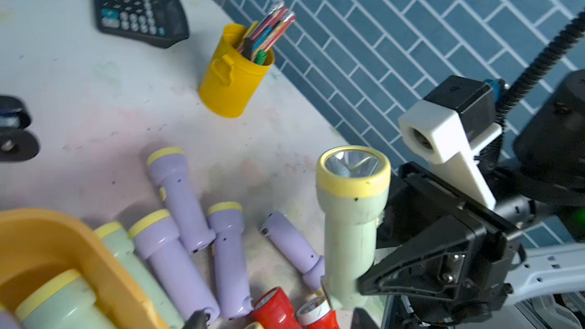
Should the gripper translate right or left in the image frame to decrease separation from the yellow pencil cup at pixel x=234, y=75? Answer in JSON.
=> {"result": "left"}
Considering only straight-line distance, is the red flashlight at pixel x=275, y=312 more than 0.6 meters from the gripper's fingertips? Answer in JSON.
=> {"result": false}
Where is the red flashlight at pixel x=275, y=312 vertically in the frame compared to the yellow pencil cup at pixel x=234, y=75, up or down? Answer in JSON.
=> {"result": "down"}
